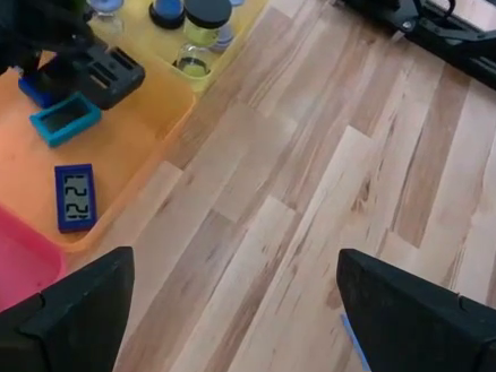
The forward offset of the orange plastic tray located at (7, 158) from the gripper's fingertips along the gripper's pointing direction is 25.0 cm.
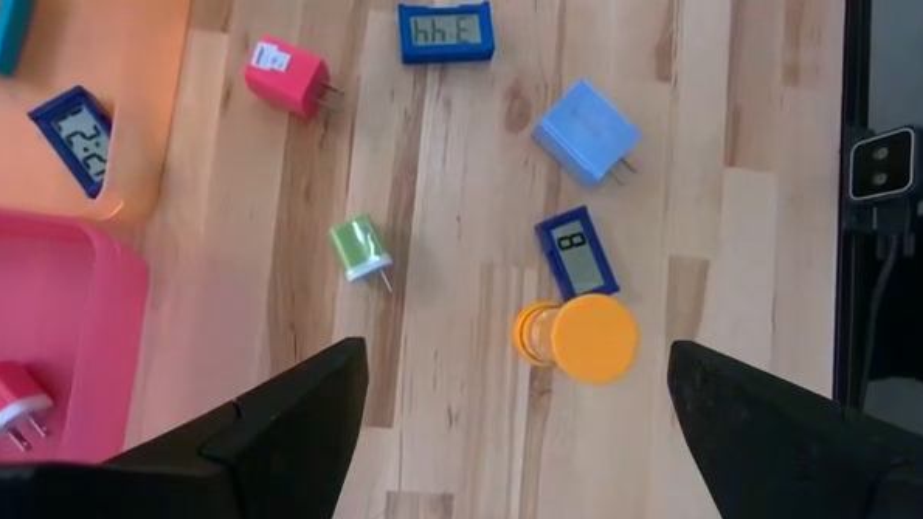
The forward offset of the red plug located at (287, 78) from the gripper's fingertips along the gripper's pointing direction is 22.6 cm.
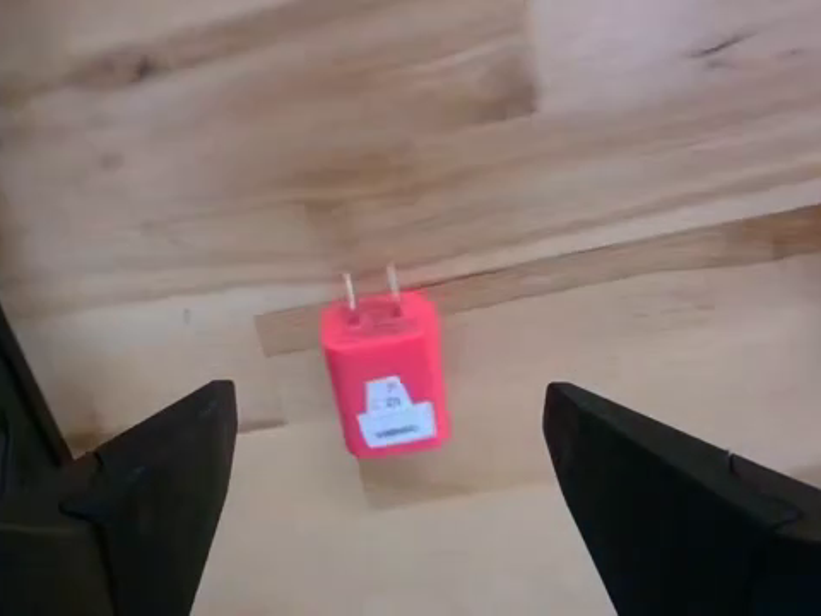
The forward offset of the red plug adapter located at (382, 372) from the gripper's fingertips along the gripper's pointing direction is 4.2 cm.
